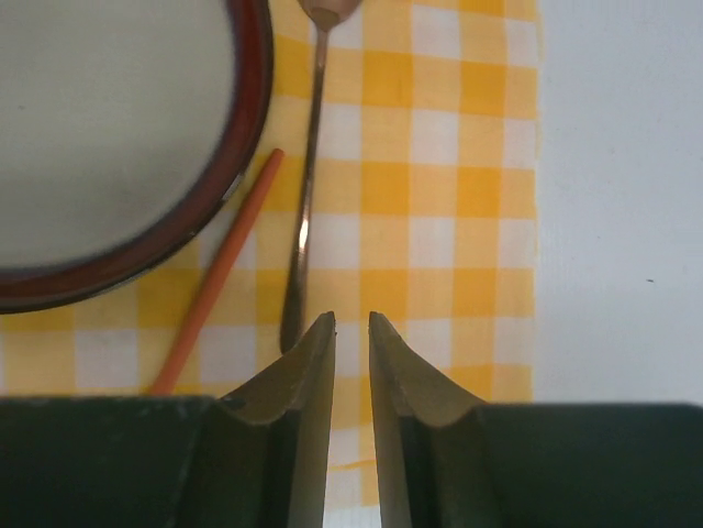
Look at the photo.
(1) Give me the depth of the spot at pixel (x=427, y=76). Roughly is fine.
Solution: 8 in
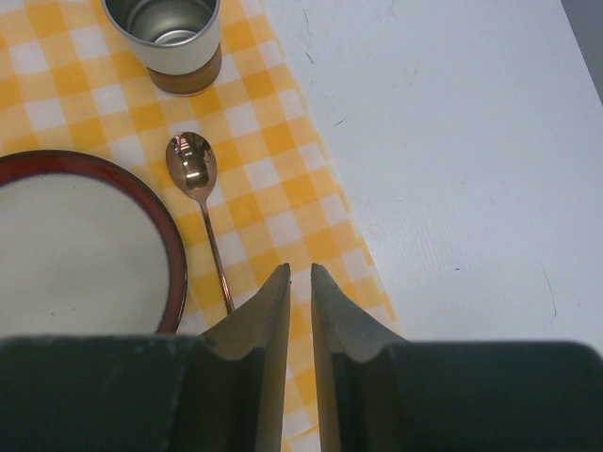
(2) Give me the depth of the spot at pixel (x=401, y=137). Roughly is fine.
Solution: 14 in
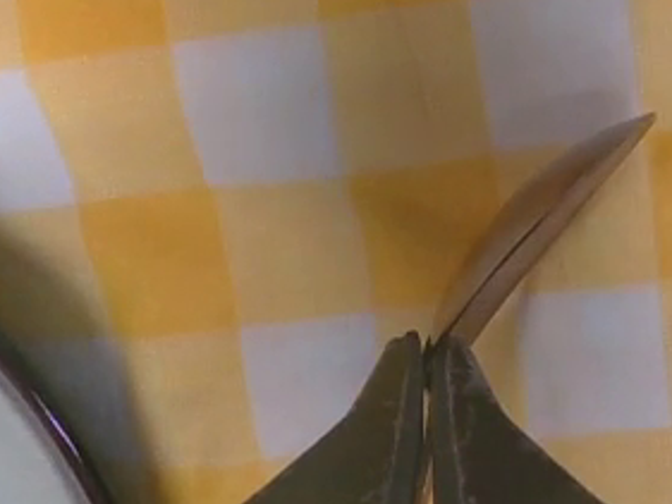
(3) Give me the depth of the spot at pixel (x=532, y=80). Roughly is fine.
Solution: 6 in
